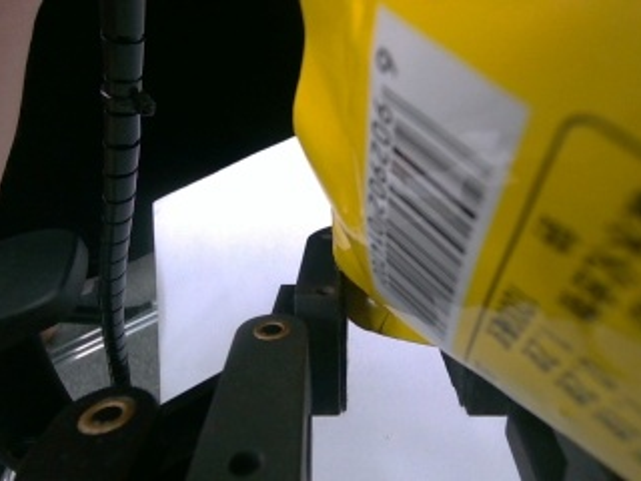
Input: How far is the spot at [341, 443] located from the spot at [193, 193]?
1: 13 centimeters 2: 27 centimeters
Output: 2
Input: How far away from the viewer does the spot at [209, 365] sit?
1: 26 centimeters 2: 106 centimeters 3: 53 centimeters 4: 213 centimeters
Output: 1
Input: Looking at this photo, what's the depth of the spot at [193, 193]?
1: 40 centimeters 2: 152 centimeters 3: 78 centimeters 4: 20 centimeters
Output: 1
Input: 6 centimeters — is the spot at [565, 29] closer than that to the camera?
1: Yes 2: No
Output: 1
